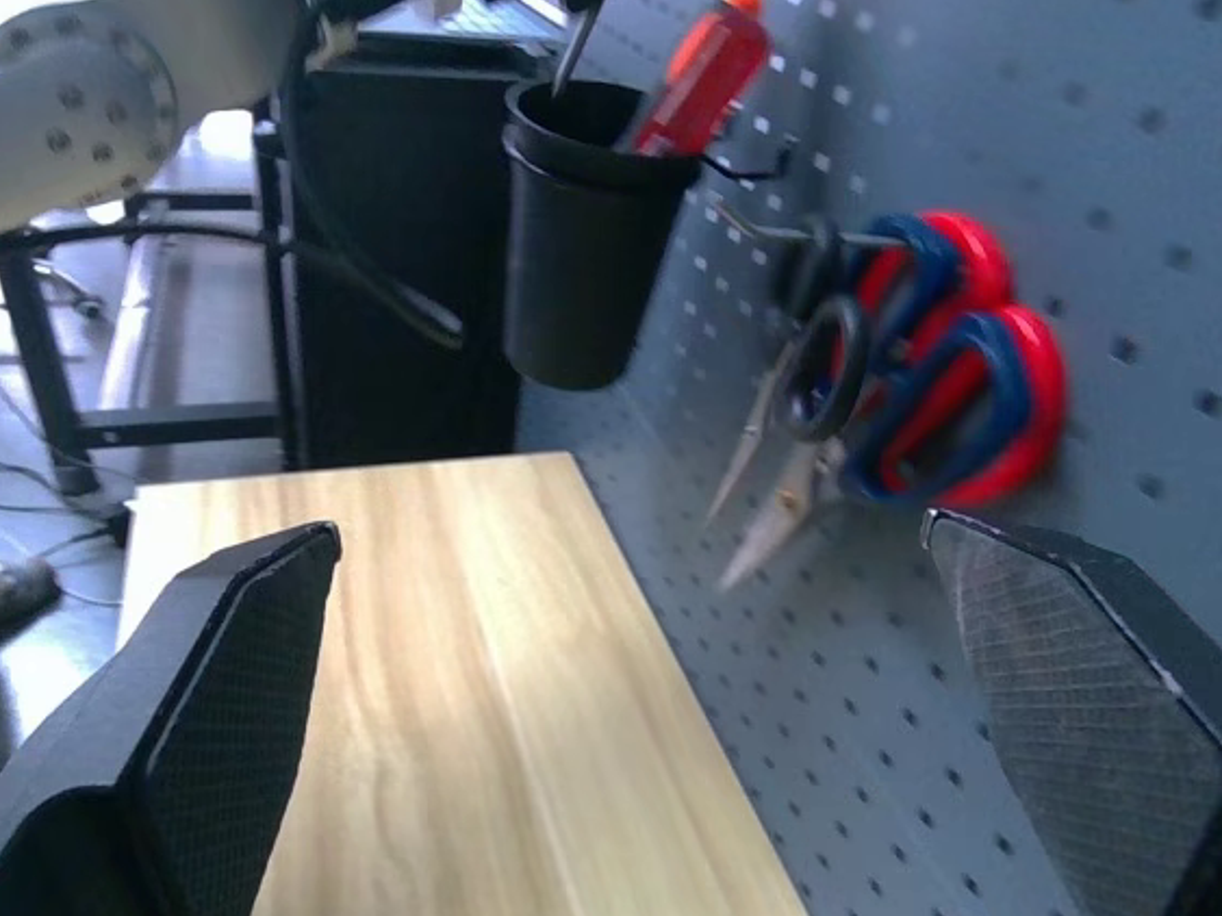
From this photo, how wide is the blue handle at [979, 333]?
(a) 0.074m
(b) 0.034m

(b) 0.034m

What is the depth value of the blue handle at [979, 333]?
(a) 0.221m
(b) 0.445m

(a) 0.221m

What size is the blue handle at [979, 333] along its longest edge?
(a) 0.031m
(b) 0.061m

(b) 0.061m

